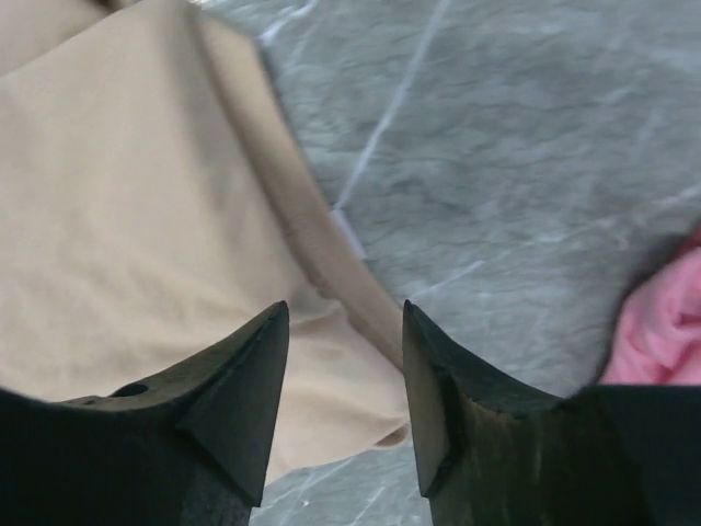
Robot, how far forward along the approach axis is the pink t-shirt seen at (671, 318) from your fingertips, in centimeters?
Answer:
The pink t-shirt seen at (671, 318): 3.4 centimeters.
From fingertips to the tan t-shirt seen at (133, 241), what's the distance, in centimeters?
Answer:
It's 11.4 centimeters.
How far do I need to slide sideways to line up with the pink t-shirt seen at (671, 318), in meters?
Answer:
Probably 0.161 meters to the right.
